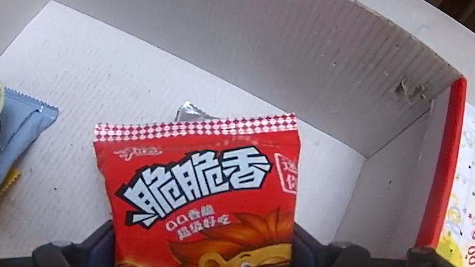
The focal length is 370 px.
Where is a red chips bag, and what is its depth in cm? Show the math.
Position in the image: (201, 196)
Edges: (114, 229), (293, 219)
Apparent span = sqrt((293 - 114)^2 + (229 - 219)^2) = 179 px
True span ≈ 6.4 cm
Distance = focal length * true span / apparent span = 370 * 6.4 / 179 = 13.2 cm
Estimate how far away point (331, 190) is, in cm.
22.4
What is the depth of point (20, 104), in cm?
20.9
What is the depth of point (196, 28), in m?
0.22
